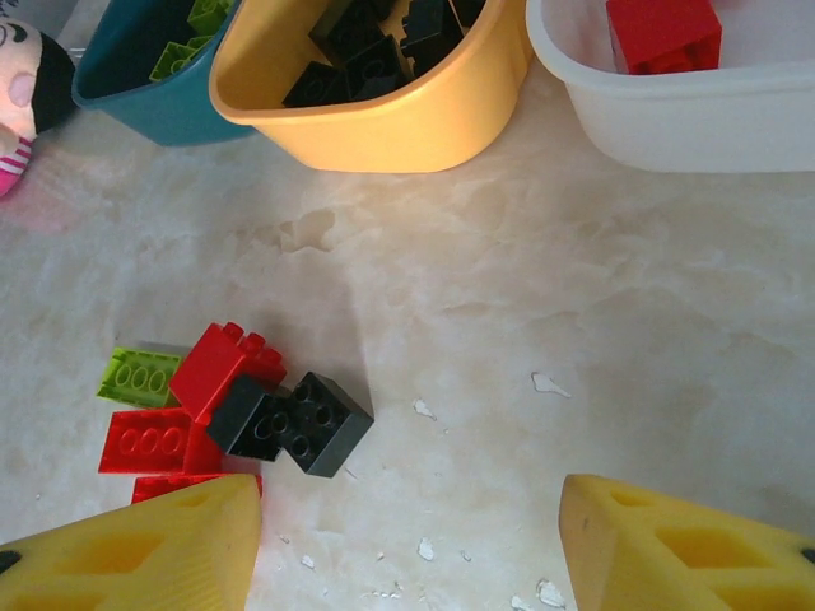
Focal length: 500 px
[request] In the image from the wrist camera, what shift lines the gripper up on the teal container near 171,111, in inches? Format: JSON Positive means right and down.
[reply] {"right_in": -5.9, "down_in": -1.9}
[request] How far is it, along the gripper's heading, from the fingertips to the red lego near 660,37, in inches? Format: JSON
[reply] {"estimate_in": 5.6}
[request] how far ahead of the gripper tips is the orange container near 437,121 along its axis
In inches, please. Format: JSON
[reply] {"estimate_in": 6.0}
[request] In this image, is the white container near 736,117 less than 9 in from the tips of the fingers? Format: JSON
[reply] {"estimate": true}
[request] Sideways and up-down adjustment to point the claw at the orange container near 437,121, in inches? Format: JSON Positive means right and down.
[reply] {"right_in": 0.5, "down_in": -2.1}
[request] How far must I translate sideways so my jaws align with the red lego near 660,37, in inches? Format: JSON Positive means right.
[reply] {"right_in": 3.7}
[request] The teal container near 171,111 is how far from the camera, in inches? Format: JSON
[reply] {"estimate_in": 12.4}
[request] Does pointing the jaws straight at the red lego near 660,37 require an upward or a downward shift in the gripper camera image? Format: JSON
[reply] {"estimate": "up"}
